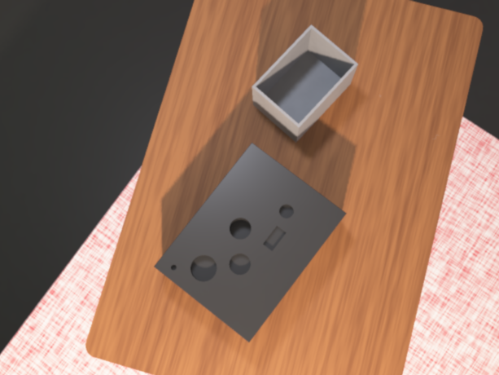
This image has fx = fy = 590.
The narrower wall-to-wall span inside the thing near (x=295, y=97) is 6.9 cm.
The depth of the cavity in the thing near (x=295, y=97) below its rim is 6.5 cm.
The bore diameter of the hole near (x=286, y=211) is 1.7 cm.
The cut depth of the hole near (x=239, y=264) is 0.8 cm.
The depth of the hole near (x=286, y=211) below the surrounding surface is 0.9 cm.
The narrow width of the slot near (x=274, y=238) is 1.4 cm.
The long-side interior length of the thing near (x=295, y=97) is 10.0 cm.
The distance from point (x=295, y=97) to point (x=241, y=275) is 24.8 cm.
